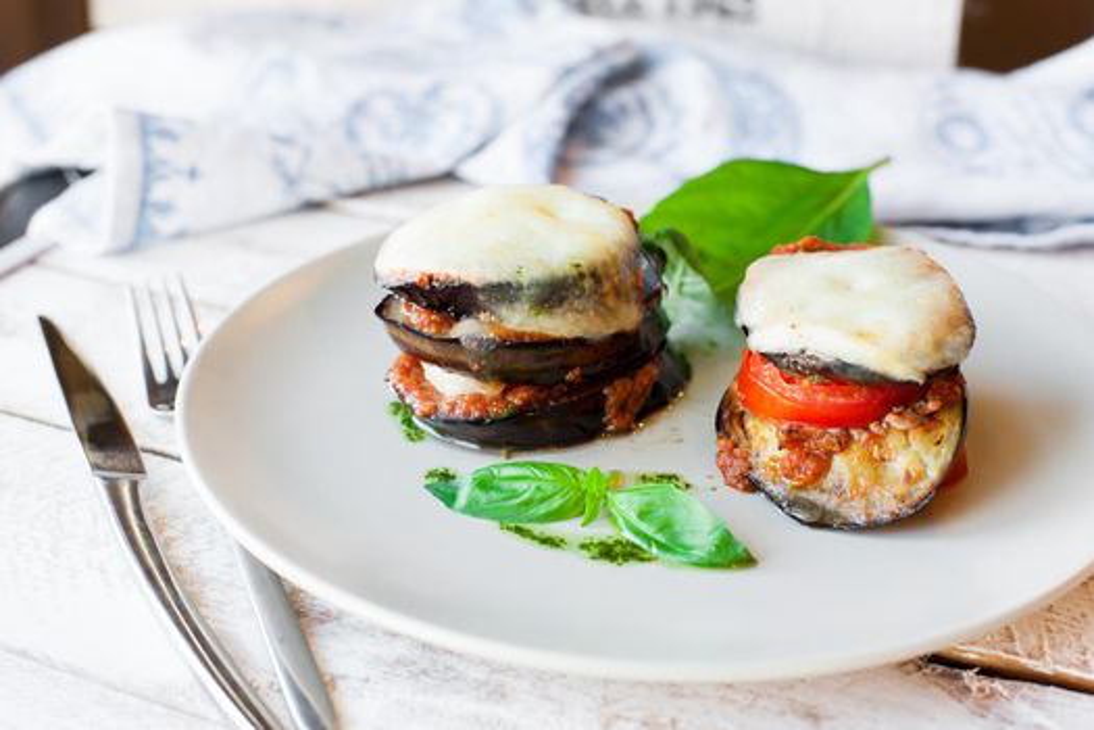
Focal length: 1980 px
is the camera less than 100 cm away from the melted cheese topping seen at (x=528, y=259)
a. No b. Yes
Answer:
b
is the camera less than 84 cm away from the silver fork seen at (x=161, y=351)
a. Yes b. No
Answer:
a
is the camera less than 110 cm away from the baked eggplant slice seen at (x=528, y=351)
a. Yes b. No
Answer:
a
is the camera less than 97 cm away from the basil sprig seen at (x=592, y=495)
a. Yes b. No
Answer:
a
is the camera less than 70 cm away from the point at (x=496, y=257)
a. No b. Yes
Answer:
b
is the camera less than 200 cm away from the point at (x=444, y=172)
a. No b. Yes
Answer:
b
